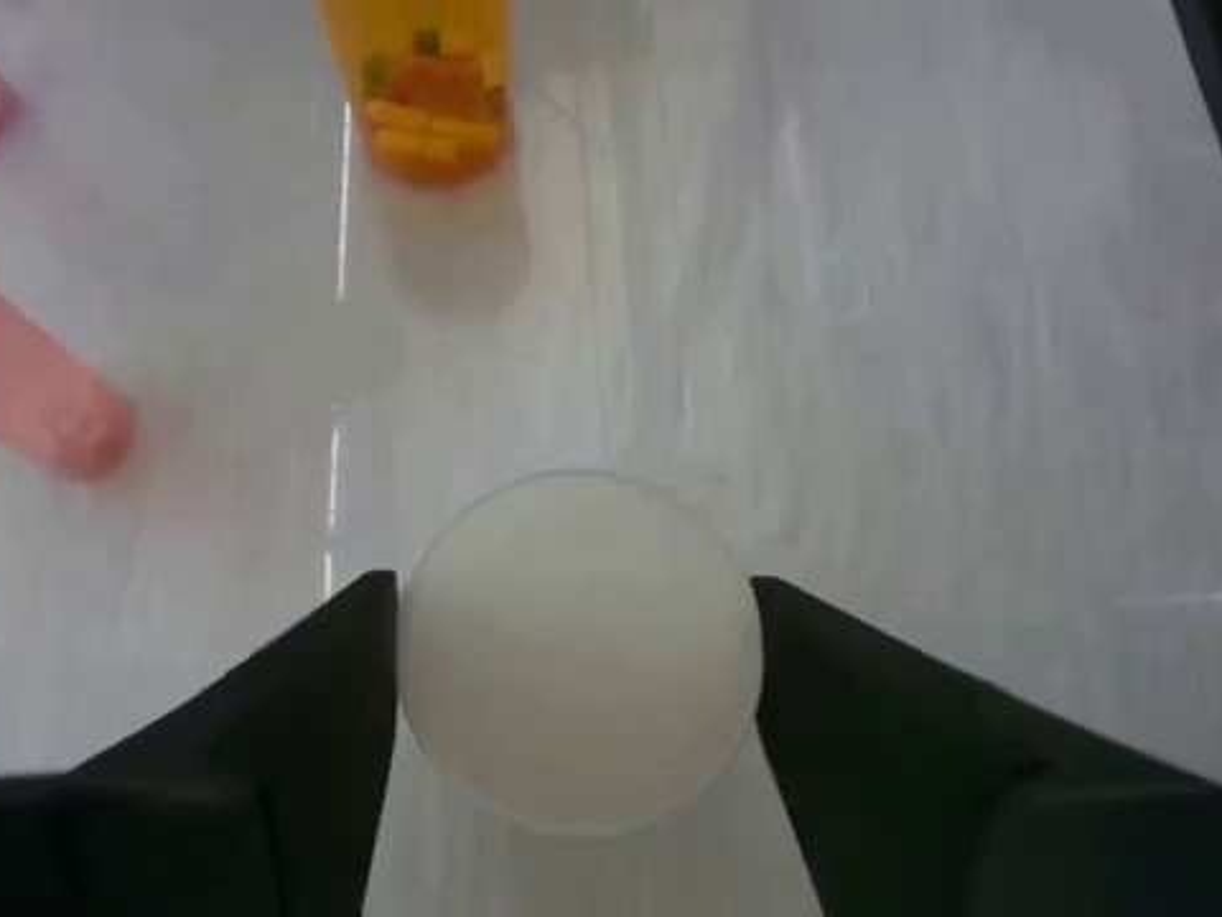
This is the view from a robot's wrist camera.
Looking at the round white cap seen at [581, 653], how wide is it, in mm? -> Just about 43 millimetres.
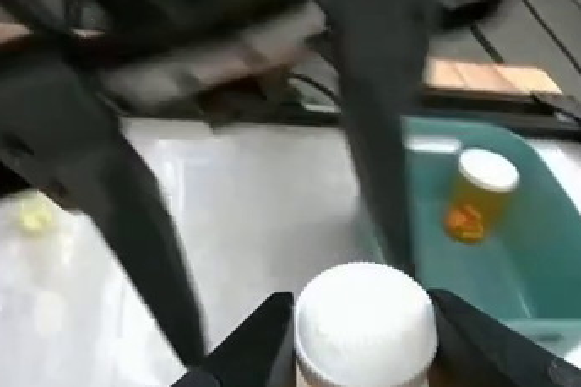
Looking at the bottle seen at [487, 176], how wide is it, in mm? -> Just about 43 millimetres.
